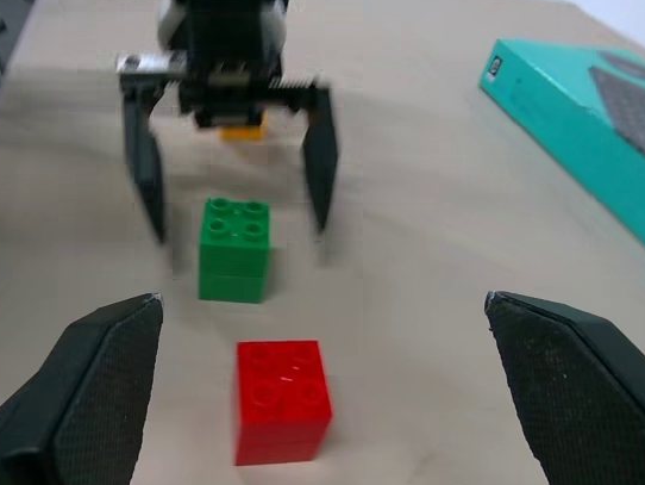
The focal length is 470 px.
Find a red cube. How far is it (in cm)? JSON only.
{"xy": [282, 393], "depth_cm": 16.0}
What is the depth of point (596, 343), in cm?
7.1
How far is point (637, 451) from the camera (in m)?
0.061
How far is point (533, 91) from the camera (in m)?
0.382
